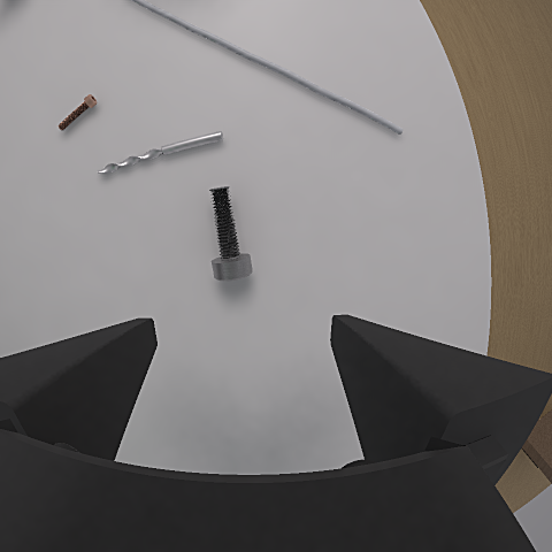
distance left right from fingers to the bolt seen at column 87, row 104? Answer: left 10.4 cm
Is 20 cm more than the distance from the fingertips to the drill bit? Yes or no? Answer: yes
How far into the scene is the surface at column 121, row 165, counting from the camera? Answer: 15.3 cm
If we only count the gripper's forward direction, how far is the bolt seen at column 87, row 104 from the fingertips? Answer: 7.3 cm
